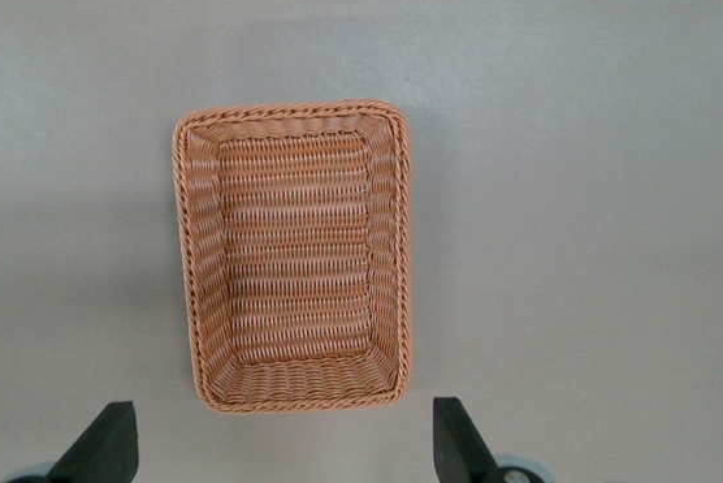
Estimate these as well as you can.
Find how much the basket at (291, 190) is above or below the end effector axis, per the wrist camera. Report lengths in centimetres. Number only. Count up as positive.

+5.0

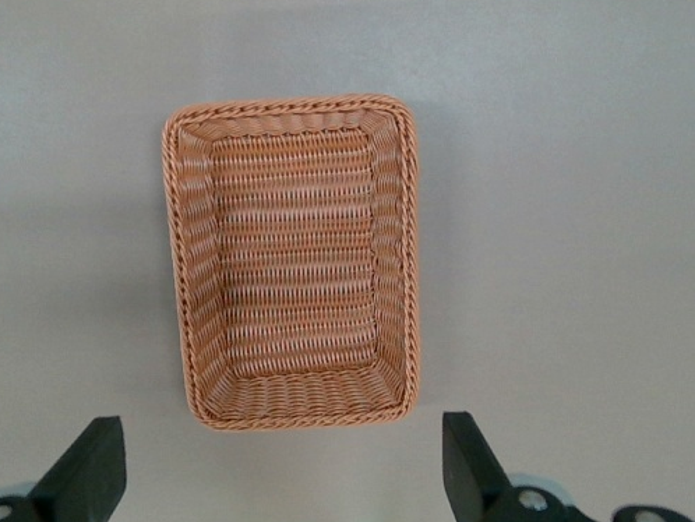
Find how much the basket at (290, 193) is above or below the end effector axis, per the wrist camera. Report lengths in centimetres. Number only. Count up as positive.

+4.7

